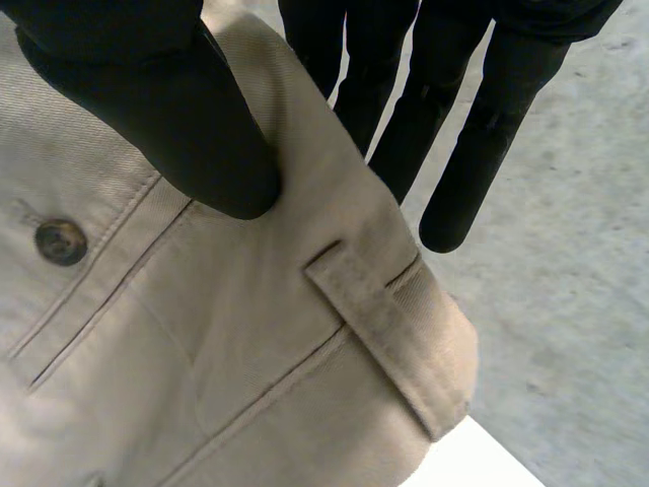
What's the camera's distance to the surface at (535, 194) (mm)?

609

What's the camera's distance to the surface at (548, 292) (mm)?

607

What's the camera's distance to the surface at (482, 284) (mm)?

652

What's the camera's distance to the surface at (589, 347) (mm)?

585

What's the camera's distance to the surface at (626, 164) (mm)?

555

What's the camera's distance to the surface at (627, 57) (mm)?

550

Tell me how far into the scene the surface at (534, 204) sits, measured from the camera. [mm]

610

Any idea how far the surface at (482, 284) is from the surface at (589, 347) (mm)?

172

